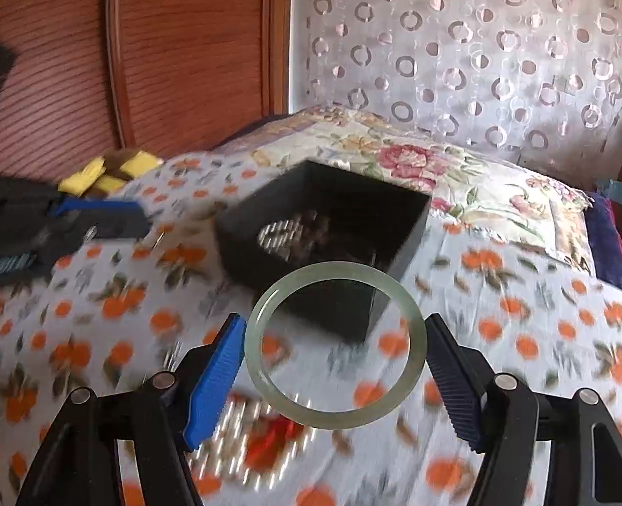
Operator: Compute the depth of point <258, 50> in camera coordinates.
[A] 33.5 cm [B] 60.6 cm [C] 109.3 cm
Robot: [C] 109.3 cm
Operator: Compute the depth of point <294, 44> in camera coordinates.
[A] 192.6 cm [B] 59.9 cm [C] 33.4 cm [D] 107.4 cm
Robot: [A] 192.6 cm
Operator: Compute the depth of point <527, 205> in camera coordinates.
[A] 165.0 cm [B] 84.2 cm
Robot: [B] 84.2 cm
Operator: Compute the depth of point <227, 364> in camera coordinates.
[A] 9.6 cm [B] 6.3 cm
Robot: [A] 9.6 cm
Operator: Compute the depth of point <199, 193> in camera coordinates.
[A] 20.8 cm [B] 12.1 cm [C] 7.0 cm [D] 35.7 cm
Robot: [D] 35.7 cm
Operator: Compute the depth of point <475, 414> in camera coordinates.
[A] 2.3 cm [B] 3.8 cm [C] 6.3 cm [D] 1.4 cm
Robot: [C] 6.3 cm
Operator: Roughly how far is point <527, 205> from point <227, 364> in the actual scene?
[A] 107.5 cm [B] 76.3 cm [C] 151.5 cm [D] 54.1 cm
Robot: [A] 107.5 cm
